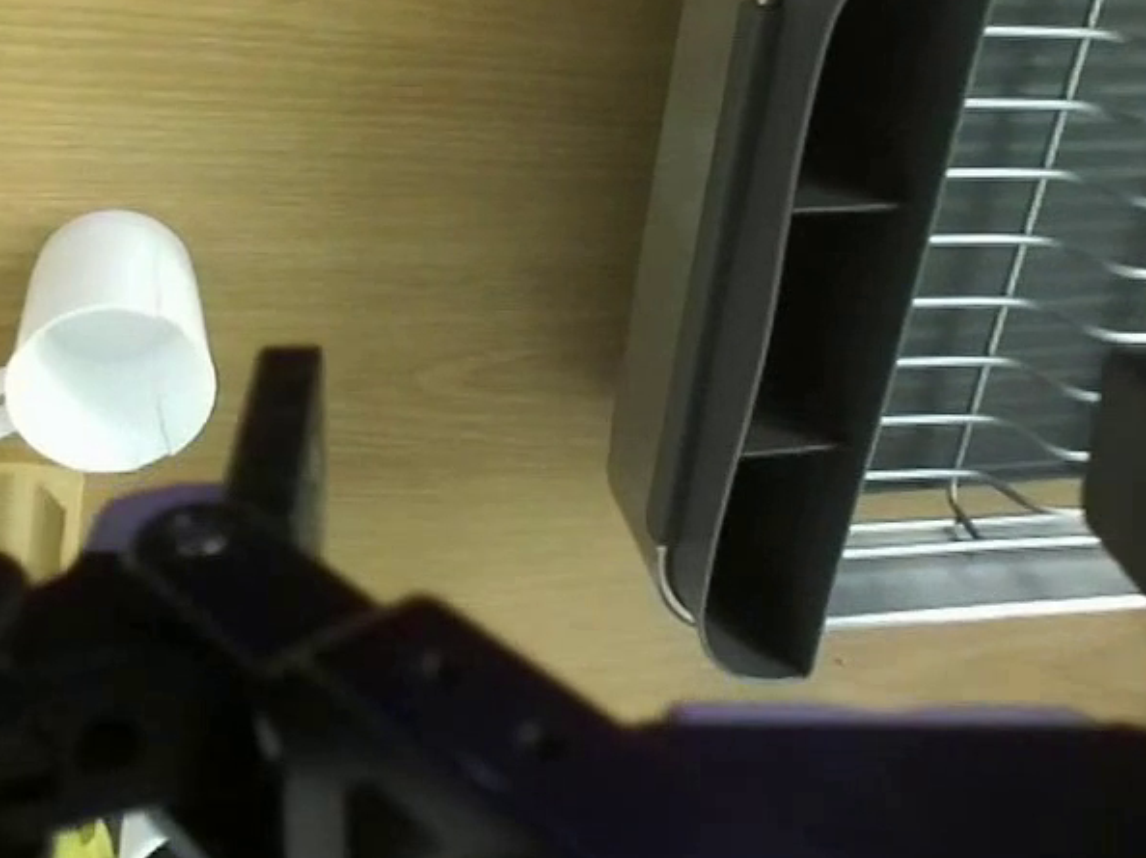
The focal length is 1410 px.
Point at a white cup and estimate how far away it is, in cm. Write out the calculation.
Position in the image: (97, 392)
Endpoints: (55, 461), (178, 237)
Apparent span = √((178 - 55)² + (461 - 237)²) = 256 px
True span ≈ 9.9 cm
Depth = focal length · true span / apparent span = 1410 · 9.9 / 256 = 54.5 cm
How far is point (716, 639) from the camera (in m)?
0.545
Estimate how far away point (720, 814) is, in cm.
7.6
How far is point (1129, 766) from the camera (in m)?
0.092
